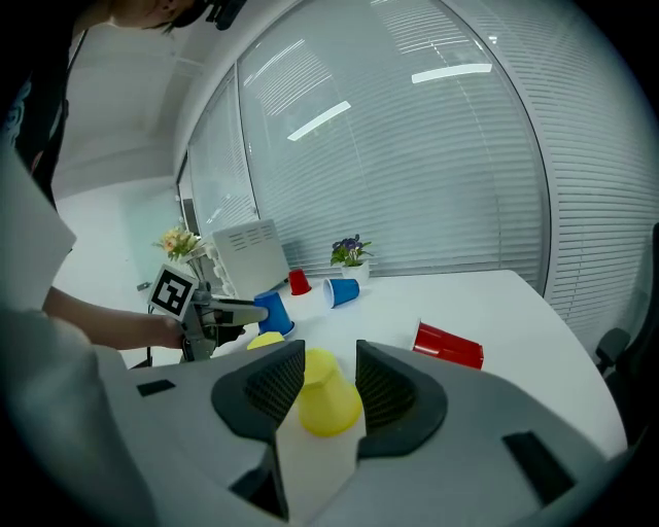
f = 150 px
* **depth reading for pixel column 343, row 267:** 46 cm
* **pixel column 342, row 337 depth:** 27 cm
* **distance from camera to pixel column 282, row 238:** 71 cm
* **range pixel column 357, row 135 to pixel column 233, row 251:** 53 cm
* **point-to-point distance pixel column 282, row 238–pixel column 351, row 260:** 41 cm
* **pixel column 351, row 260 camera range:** 43 cm
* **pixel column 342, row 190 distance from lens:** 50 cm
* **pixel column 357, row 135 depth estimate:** 41 cm
